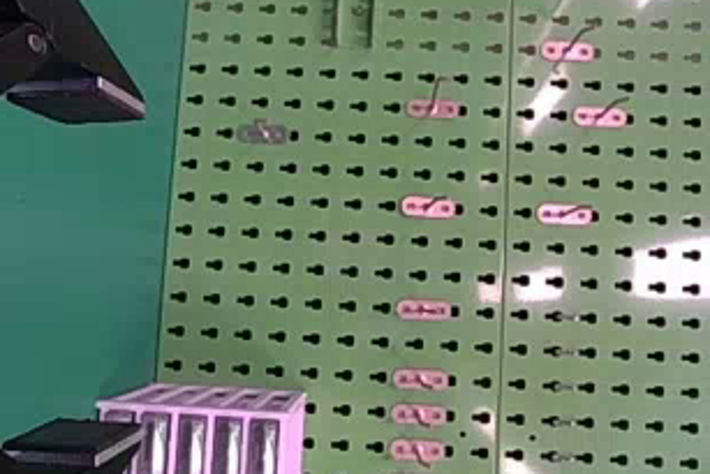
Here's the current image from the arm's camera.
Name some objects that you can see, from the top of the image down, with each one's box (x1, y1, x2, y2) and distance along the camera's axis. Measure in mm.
- pink pegboard hook: [541, 42, 597, 65], 745 mm
- pink pegboard hook: [574, 97, 629, 129], 735 mm
- pink pegboard hook: [407, 99, 463, 120], 740 mm
- pink pegboard hook: [400, 194, 458, 220], 728 mm
- pink pegboard hook: [537, 203, 597, 227], 727 mm
- pink pegboard hook: [395, 298, 453, 321], 721 mm
- pink pegboard hook: [393, 368, 449, 391], 712 mm
- pink pegboard hook: [391, 405, 449, 428], 708 mm
- pink pegboard hook: [389, 439, 446, 467], 703 mm

